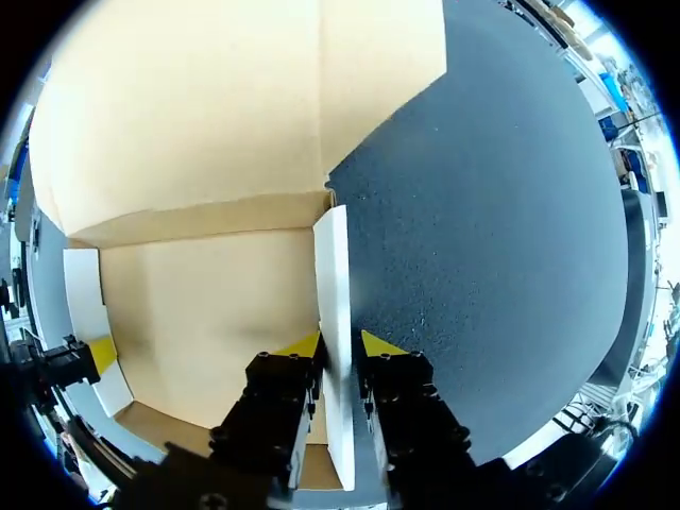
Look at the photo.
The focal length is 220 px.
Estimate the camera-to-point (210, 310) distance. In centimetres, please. 10.8 cm
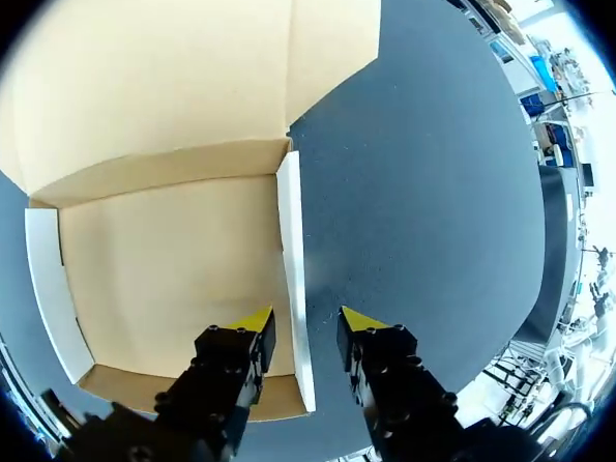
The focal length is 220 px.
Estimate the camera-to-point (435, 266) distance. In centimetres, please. 15.8 cm
